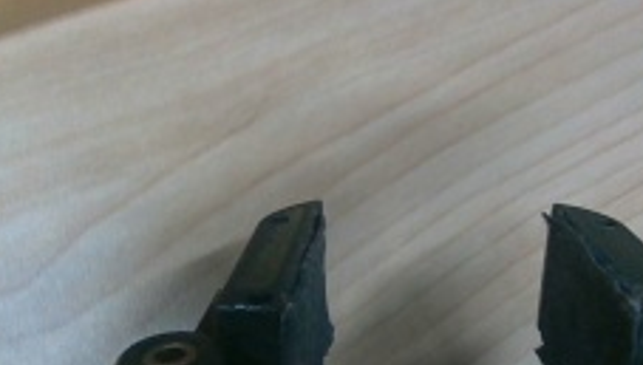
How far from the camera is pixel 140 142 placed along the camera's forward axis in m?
0.139

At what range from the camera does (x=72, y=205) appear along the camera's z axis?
132 mm

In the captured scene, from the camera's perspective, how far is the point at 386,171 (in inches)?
5.38

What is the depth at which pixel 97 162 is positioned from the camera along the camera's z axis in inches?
5.37

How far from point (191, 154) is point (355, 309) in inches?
1.95

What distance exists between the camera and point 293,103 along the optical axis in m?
0.144

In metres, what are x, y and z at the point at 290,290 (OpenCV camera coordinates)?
(-0.004, 0.013, 0.076)

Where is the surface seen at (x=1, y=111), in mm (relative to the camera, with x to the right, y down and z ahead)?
(-69, -15, 142)

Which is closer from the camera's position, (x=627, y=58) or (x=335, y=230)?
(x=335, y=230)

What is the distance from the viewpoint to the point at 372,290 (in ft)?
0.406

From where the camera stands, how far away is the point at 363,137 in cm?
14.1

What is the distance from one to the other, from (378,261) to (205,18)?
74mm

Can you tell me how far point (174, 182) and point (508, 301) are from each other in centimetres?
7.5

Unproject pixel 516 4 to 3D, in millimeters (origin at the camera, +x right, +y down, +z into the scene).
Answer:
(51, -46, 160)

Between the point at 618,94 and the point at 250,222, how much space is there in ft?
0.310

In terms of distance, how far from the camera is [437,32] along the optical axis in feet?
0.509

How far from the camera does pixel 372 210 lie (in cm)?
13.2

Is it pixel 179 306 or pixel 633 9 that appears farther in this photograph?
pixel 633 9

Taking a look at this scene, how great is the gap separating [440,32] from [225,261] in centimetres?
7.8

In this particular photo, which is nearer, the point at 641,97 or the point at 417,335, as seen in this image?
the point at 417,335

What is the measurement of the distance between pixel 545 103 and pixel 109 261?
104mm
